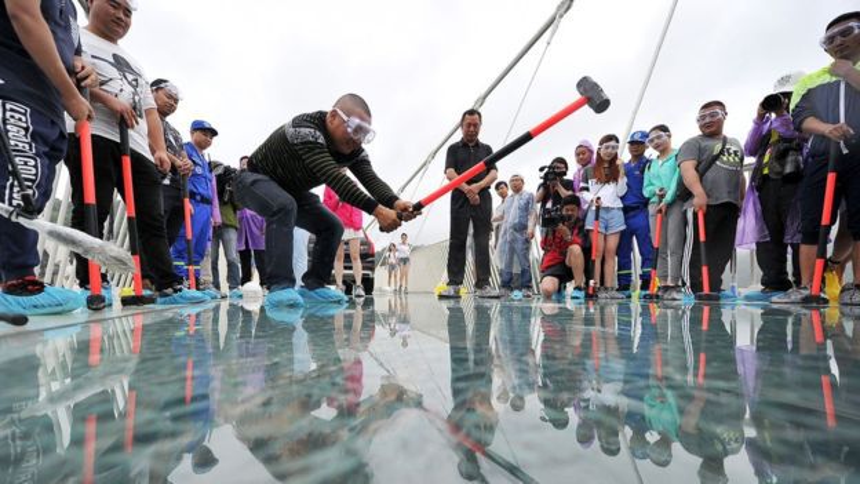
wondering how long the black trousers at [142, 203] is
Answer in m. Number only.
1.03

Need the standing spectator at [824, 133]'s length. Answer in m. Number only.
1.68

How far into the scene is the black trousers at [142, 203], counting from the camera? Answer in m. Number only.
3.26

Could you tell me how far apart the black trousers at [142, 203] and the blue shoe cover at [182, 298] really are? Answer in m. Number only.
0.60

